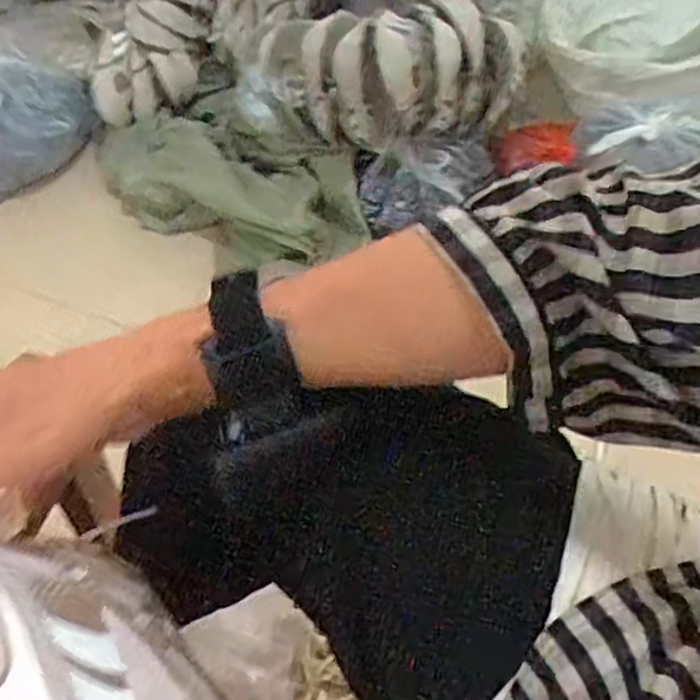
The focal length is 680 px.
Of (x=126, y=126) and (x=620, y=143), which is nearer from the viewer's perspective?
(x=620, y=143)

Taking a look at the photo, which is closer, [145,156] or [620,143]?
[620,143]

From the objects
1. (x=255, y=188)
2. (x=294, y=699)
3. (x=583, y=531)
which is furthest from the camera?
(x=255, y=188)

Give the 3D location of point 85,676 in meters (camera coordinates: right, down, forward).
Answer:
(-0.106, 0.131, 0.276)

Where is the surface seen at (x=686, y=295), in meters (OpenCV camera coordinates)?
(0.118, -0.020, 0.248)

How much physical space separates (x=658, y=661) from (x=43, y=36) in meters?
1.453

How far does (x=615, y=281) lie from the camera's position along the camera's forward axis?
0.862 ft

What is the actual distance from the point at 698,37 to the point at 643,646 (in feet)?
3.153

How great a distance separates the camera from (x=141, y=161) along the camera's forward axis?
1.163m

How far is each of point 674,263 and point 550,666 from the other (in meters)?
0.181

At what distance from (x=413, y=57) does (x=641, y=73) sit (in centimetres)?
31.3

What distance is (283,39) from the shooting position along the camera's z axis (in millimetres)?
937

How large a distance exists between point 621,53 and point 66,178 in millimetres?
917

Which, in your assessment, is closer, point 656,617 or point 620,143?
point 656,617

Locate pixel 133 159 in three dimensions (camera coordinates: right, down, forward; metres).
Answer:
(-0.385, -0.339, 1.184)

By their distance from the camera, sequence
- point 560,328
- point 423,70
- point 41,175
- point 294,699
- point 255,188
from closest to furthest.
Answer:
point 560,328 < point 294,699 < point 423,70 < point 255,188 < point 41,175

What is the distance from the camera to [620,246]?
26.6cm

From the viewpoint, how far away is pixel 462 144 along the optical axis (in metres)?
1.010

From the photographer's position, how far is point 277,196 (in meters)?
1.057

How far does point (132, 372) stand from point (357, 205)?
0.775 metres

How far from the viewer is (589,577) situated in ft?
1.099

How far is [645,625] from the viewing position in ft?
1.018

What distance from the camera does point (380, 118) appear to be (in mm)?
941
